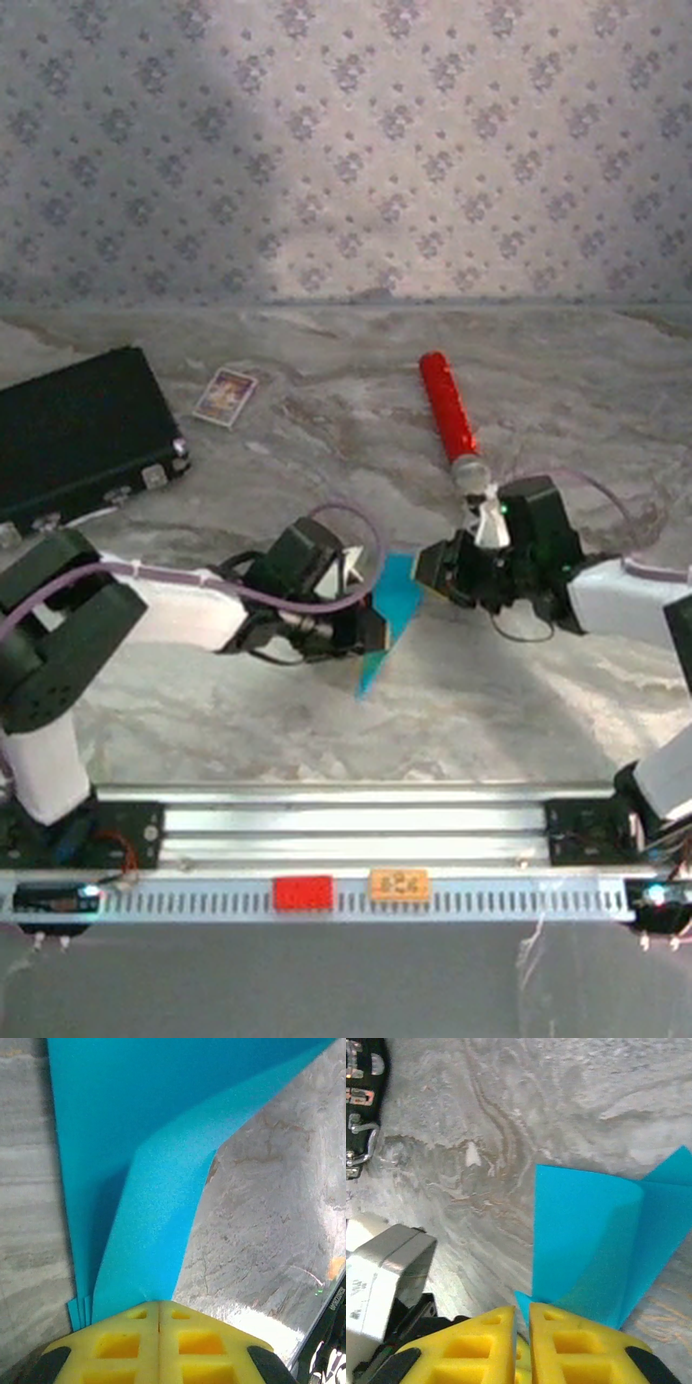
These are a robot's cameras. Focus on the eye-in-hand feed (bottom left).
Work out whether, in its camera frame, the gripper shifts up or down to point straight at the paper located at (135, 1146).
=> up
